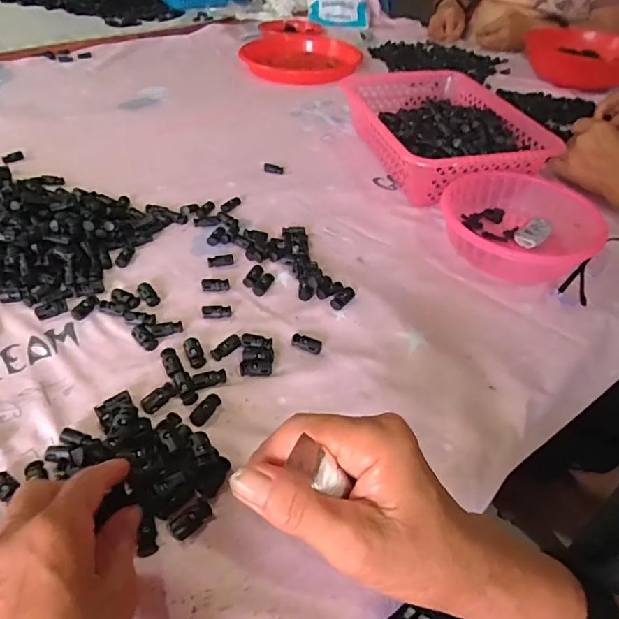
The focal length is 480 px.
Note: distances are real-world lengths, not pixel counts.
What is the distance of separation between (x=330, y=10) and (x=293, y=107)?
1.660 ft

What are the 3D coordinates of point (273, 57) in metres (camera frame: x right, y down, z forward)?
(-0.074, -0.518, 0.978)

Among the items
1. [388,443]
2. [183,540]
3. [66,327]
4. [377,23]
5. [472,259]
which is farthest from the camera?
[377,23]

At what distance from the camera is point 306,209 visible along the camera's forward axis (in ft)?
1.92

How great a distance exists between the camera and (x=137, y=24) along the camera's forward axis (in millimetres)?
1126

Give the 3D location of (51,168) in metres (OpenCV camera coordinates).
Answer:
(-0.341, -0.186, 0.628)

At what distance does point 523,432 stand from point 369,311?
0.548 ft

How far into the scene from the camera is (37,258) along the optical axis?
47.1 cm

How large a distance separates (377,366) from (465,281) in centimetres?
15.8

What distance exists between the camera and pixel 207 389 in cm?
38.9

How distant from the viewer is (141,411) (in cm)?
37.2

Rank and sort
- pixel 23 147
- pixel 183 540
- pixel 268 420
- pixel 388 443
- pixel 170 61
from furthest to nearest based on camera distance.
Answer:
1. pixel 170 61
2. pixel 23 147
3. pixel 268 420
4. pixel 183 540
5. pixel 388 443

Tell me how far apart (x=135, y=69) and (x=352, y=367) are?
31.51 inches

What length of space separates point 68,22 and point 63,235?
0.90 m

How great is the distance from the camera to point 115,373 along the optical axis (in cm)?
39.6

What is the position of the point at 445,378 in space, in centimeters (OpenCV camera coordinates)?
(11.7, 5.9, 40.8)

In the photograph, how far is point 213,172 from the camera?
65.2cm

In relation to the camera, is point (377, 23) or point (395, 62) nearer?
point (395, 62)

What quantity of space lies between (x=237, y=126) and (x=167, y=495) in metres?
0.61

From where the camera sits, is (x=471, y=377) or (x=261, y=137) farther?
(x=261, y=137)

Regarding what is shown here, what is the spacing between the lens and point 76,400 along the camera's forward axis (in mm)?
375

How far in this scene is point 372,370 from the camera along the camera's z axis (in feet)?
1.35

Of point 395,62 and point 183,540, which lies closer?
point 183,540
